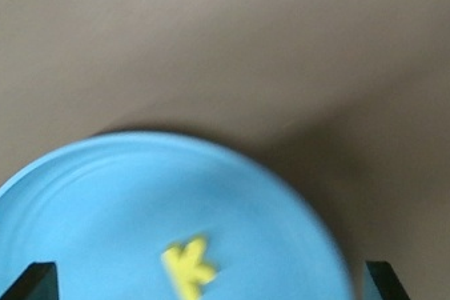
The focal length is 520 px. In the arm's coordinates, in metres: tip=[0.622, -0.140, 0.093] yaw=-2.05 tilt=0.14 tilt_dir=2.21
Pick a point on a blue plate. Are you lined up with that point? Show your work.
Blue plate: pixel (53, 194)
Going straight down, the gripper lands at: (233, 174)
Offset right in the image ≈ -0.091 m
Offset up in the image ≈ -0.013 m
Image right, in the arm's axes = (cos(yaw), sin(yaw)) = (cos(-2.05), sin(-2.05)) = (-0.461, -0.887)
Image up, in the arm's axes = (-sin(yaw), cos(yaw)) = (0.887, -0.461)
Move = offset right × image right + offset up × image up = -0.091 × (-0.461, -0.887) + (-0.013) × (0.887, -0.461) = (0.030, 0.087) m
Target = tip + move = (0.622, -0.140) + (0.030, 0.087) = (0.652, -0.053) m
Length of the move = √(0.030² + 0.087²) = 0.092 m
Lined up (within 0.02 m)? 0.092 ≥ 0.02, so no
